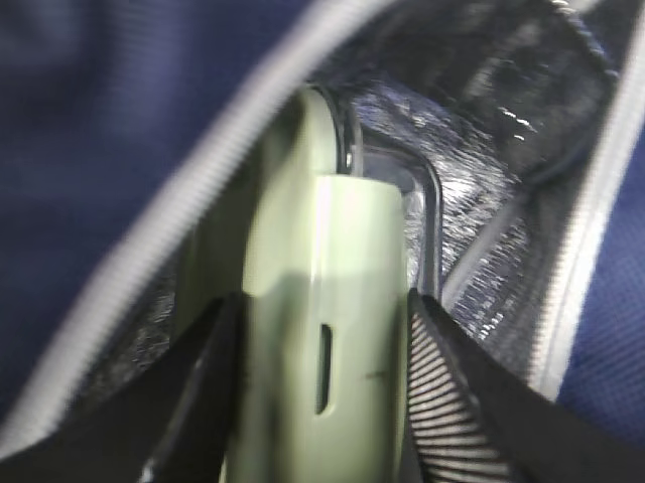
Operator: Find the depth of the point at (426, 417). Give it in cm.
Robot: Around 9.7 centimeters
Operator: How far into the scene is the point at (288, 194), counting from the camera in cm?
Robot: Around 10.6 centimeters
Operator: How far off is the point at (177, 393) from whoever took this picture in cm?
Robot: Around 7.7 centimeters
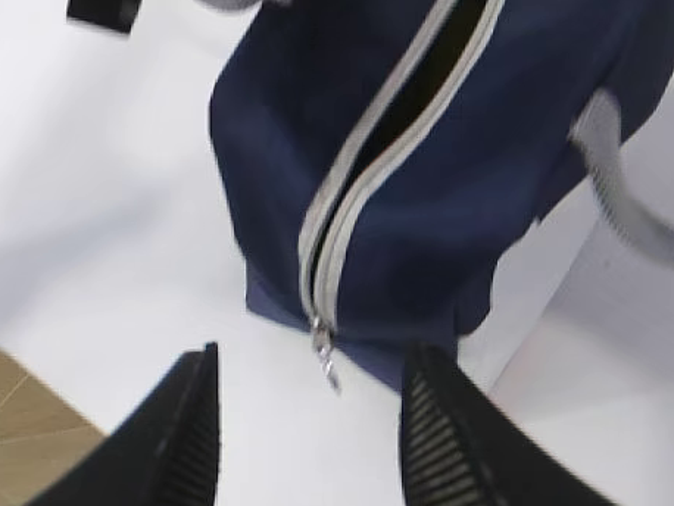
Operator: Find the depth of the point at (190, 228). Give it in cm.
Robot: Around 45.8 centimeters
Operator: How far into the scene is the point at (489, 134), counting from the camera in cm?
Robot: Around 24.0 centimeters
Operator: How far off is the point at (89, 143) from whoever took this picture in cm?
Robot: Around 50.0 centimeters
